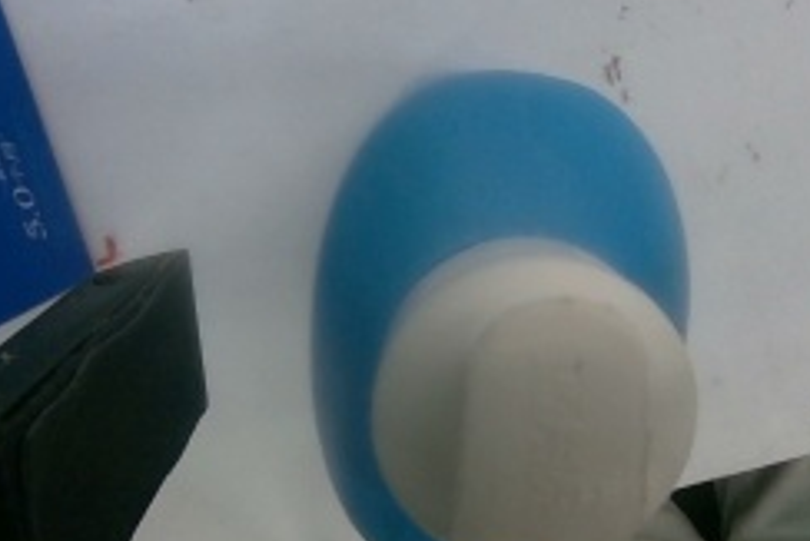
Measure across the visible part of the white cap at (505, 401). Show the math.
Physical span ~ 3.0 cm
Edge pixels: (376, 401), (695, 401)
Span in pixels = 695 - 376 = 319 px
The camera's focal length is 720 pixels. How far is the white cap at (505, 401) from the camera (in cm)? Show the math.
Depth = focal length * physical span / span in pixels = 720 * 3.0 / 319 = 6.8 cm
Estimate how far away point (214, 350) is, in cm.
26.2
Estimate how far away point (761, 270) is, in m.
0.266
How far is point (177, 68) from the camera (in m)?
0.242
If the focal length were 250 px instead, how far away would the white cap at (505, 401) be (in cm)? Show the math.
Depth = focal length * physical span / span in pixels = 250 * 3.0 / 319 = 2.4 cm
